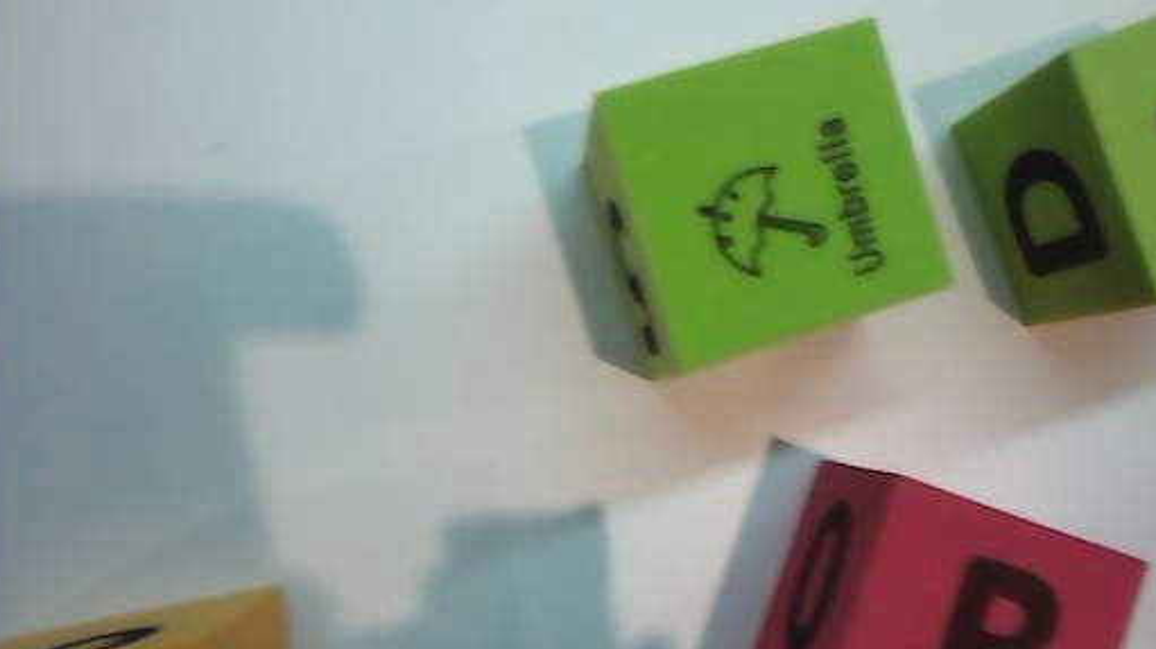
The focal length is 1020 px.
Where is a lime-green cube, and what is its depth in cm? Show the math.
Position in the image: (754, 177)
Edges: (721, 61), (801, 332)
Size in the image = √((801 − 721)² + (332 − 61)²) = 283 px
True size ≈ 4.8 cm
Depth = focal length × true size / size in the image = 1020 × 4.8 / 283 = 17.3 cm
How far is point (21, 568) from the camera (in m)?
0.197
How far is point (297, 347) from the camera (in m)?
0.208
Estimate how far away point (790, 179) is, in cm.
17.7
